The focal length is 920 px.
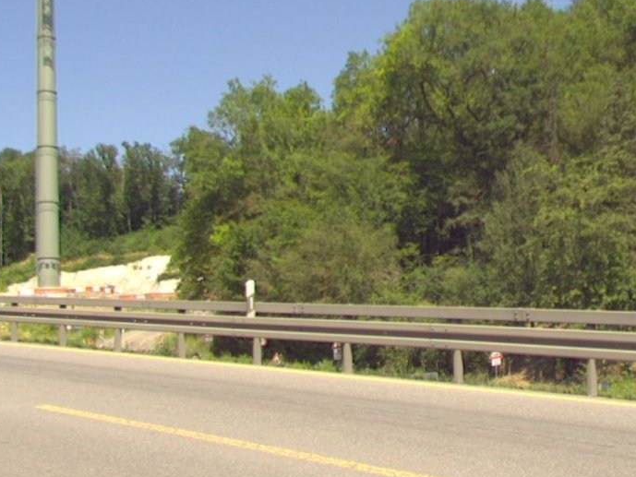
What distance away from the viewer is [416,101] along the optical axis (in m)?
76.9

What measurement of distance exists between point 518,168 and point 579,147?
970 cm

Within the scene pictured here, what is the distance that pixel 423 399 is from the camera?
9.93 meters

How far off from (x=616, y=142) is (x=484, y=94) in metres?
21.0

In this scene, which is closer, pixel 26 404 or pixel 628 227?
pixel 26 404

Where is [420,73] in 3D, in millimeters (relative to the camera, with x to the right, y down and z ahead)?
(7625, -11777, 67265)

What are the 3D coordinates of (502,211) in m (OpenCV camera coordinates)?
(10.76, -1.52, 52.71)

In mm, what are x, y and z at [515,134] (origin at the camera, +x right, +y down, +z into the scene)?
(13616, -6960, 62325)

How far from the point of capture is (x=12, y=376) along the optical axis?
43.2ft

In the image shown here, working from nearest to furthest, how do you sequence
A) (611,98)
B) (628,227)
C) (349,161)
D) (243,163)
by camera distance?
1. (628,227)
2. (611,98)
3. (349,161)
4. (243,163)

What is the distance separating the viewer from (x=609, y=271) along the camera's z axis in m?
47.9

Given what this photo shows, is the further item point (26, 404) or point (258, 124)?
point (258, 124)

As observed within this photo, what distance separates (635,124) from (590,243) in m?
7.96

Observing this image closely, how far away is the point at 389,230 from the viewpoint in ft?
234

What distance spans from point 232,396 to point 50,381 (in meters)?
3.33

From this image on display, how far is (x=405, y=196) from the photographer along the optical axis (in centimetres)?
7411

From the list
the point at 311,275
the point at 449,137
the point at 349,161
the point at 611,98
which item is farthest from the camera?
the point at 349,161

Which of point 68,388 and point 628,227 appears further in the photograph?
point 628,227

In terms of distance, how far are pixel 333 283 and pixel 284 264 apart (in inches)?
254

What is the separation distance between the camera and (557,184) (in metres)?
47.5

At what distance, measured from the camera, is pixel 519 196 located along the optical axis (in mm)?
52667

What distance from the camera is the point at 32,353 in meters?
17.1

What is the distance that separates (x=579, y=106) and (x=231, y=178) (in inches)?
1170
